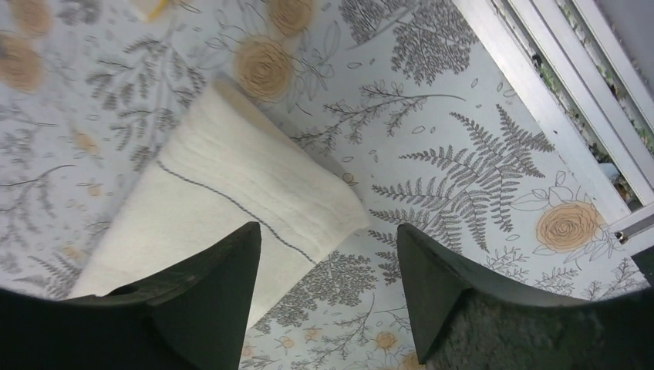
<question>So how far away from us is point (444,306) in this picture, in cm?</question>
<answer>8.8 cm.</answer>
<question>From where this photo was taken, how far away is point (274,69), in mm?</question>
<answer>217 mm.</answer>
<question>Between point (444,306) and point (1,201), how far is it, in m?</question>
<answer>0.376 m.</answer>
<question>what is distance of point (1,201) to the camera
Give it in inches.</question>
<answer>11.4 in.</answer>
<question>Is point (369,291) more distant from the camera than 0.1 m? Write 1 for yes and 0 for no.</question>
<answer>1</answer>
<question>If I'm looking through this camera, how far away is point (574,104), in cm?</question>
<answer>21.2 cm.</answer>
